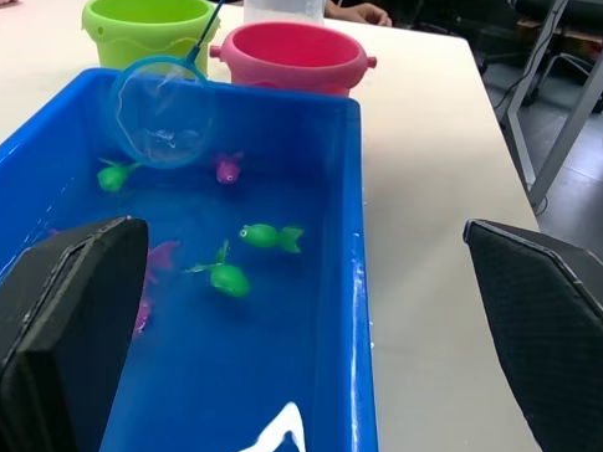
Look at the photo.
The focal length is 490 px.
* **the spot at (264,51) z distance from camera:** 40.5 cm
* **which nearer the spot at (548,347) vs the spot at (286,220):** the spot at (548,347)
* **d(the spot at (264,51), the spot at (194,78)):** 11.4 cm
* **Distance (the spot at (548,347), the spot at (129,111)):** 30.2 cm
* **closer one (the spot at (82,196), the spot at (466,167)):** the spot at (82,196)
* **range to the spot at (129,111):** 31.6 cm
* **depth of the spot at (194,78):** 31.1 cm
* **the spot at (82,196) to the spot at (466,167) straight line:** 30.5 cm
